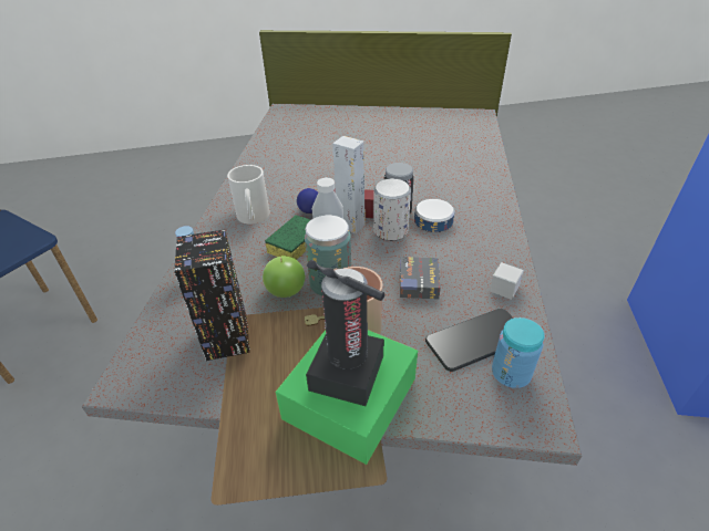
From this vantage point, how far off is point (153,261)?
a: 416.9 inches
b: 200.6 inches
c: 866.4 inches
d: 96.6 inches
d: 96.6 inches
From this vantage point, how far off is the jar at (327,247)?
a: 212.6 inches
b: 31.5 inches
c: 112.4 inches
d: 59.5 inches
b: 31.5 inches
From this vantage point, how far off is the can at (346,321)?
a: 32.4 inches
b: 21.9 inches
b: 21.9 inches
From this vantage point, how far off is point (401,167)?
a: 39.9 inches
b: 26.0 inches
a: 39.9 inches
